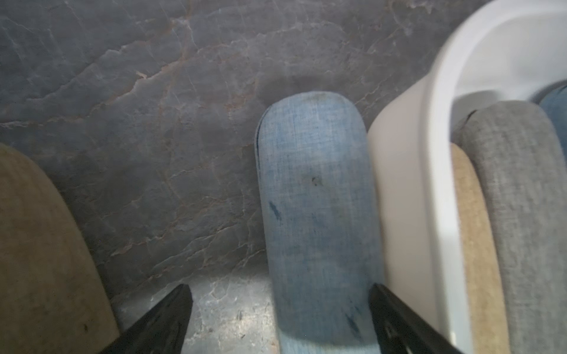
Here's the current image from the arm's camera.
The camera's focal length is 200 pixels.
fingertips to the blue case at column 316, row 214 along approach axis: 1.6 centimeters
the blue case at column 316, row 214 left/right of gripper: right
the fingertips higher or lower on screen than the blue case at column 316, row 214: lower
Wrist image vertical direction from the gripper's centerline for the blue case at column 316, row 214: up
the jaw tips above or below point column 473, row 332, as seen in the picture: above
